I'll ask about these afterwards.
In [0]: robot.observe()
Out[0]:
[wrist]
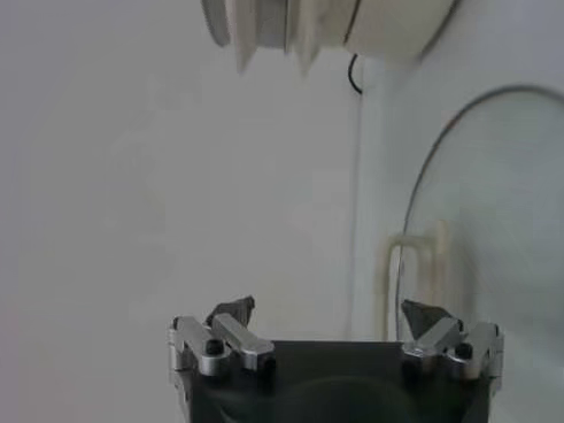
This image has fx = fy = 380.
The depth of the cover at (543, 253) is 7.8 inches.
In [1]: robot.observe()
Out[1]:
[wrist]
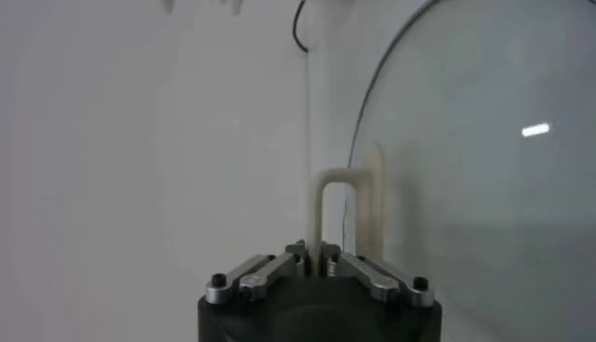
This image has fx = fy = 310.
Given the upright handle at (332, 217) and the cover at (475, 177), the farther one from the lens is the upright handle.
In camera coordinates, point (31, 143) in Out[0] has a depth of 26.2 inches.
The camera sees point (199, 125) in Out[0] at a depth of 26.9 inches.
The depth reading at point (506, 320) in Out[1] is 5.6 inches.
